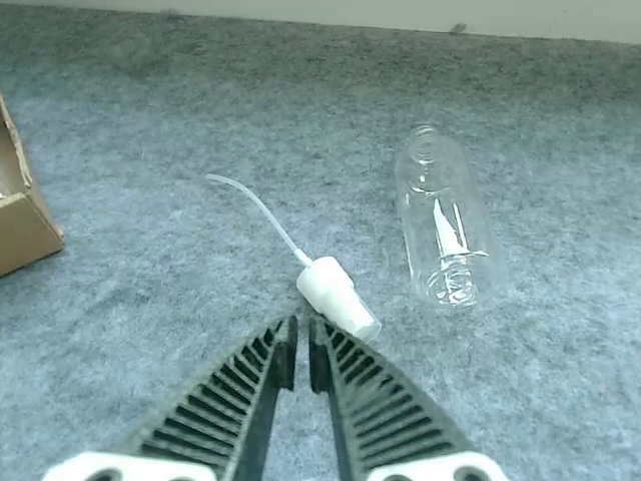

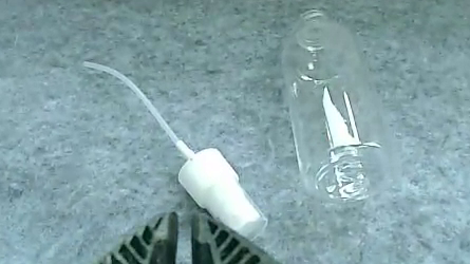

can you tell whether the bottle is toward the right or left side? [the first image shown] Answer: Right.
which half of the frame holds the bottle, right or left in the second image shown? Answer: Right.
